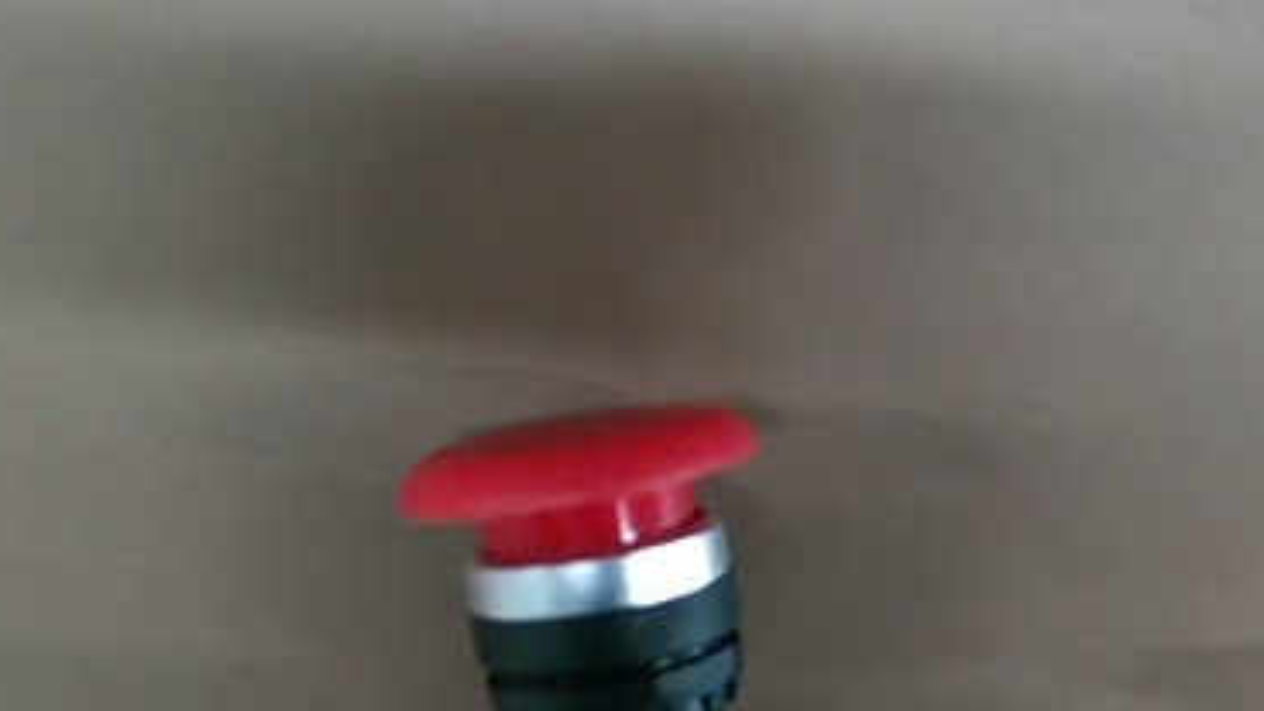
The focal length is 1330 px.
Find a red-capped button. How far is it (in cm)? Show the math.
Position in the image: (585, 482)
Edge pixels: (400, 509), (727, 468)
Size in the image = sqrt((727 - 400)^2 + (509 - 468)^2) = 330 px
Real size ≈ 3.5 cm
Depth = focal length * real size / size in the image = 1330 * 3.5 / 330 = 14.1 cm
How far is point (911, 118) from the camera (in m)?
0.156
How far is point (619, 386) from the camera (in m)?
0.164
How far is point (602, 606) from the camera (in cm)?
13.8
